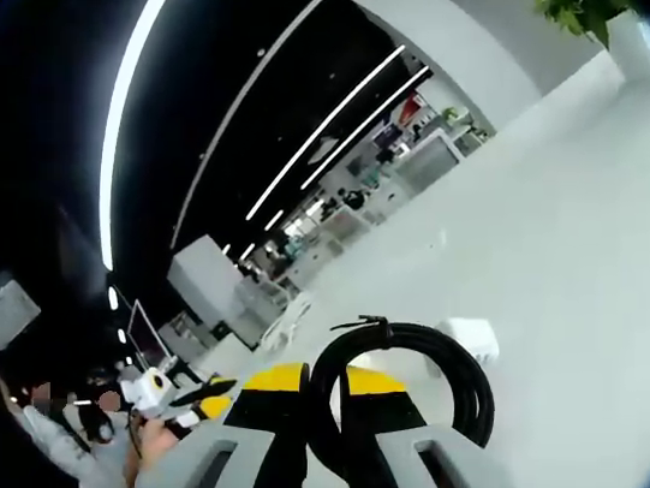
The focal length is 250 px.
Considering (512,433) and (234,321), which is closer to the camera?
(512,433)

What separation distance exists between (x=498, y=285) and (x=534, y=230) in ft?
0.315

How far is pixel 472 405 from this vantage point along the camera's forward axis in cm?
9.8

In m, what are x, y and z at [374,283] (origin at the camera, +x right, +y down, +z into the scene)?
(0.105, 0.083, 0.536)

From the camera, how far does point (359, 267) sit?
2.480 feet

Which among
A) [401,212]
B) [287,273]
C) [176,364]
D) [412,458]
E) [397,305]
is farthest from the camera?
[287,273]

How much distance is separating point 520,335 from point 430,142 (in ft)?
4.651

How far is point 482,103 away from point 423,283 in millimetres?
2434

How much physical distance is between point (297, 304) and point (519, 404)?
26.33 inches

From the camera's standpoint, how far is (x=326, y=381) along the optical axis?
0.328 feet

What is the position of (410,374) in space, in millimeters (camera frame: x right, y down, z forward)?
(89, 135, 231)

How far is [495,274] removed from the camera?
25.2cm

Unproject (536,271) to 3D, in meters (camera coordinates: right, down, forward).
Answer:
(0.219, 0.024, 0.197)

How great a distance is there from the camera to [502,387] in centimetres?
13.1

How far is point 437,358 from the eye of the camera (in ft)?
0.391

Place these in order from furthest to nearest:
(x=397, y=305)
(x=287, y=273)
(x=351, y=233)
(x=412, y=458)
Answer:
1. (x=287, y=273)
2. (x=351, y=233)
3. (x=397, y=305)
4. (x=412, y=458)

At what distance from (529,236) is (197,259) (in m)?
5.100

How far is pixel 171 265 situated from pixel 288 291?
2.935 metres

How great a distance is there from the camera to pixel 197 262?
451.3 cm

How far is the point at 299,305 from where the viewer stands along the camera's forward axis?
0.734 m

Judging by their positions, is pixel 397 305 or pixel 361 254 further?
pixel 361 254

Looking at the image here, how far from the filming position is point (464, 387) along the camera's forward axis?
10.6 centimetres

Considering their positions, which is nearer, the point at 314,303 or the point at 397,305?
the point at 397,305
